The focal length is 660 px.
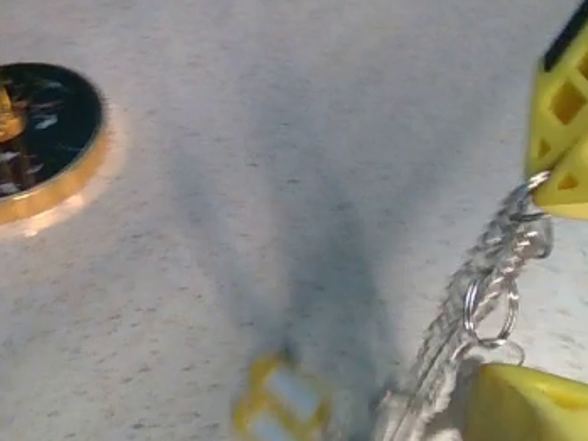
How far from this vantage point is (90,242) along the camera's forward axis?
1.345ft

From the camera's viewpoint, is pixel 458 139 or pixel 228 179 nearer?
pixel 228 179

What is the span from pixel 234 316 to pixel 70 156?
0.161 metres

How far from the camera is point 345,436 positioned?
1.111 feet

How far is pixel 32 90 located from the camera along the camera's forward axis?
1.556ft

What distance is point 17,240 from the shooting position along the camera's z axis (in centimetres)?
40.9

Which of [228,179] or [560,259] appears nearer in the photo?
[560,259]

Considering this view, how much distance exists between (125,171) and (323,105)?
0.157 m

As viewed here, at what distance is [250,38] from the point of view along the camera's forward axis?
55.7 centimetres

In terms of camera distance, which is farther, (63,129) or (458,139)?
(458,139)

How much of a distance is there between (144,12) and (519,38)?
0.328 m

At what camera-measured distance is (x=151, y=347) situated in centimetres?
36.6

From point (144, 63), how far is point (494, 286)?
1.310 feet

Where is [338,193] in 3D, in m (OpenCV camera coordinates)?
(0.029, -0.019, 0.442)

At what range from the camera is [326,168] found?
45.7 cm

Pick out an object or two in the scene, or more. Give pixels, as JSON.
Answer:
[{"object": "keyring", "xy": [487, 296]}]

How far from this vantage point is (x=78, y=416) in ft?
1.111

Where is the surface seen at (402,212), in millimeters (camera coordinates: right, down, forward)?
(69, -6, 434)
